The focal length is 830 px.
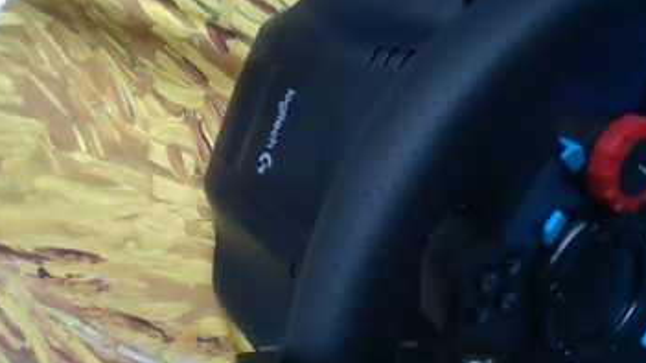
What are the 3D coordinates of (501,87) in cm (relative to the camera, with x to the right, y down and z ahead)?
(4.2, -2.2, 19.4)

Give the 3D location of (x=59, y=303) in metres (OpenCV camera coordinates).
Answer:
(-0.174, 0.080, 0.565)

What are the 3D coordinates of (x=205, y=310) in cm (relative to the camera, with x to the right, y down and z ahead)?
(-7.6, 8.2, 54.4)

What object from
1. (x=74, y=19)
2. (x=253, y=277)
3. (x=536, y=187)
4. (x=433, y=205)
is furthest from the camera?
(x=74, y=19)

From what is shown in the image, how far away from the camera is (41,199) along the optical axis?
22.14 inches

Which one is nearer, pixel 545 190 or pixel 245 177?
pixel 545 190

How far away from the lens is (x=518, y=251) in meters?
0.311

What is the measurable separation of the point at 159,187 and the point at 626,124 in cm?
32.8

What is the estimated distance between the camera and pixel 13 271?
570 mm

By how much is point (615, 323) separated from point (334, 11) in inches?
7.99

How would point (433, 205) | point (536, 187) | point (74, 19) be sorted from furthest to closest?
point (74, 19) > point (536, 187) > point (433, 205)

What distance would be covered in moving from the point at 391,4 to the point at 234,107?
115 millimetres

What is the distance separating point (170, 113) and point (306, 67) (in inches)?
5.87

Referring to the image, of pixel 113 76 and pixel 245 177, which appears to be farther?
pixel 113 76

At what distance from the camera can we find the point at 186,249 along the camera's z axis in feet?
1.785

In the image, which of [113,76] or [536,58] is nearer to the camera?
[536,58]

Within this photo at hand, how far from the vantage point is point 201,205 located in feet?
1.770

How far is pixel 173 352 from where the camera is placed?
0.550 meters

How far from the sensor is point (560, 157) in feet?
1.004

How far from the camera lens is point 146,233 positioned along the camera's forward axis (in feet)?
1.801

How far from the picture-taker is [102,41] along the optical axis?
1.757 feet

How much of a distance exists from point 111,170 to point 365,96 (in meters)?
0.238

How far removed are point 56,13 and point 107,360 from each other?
228 mm
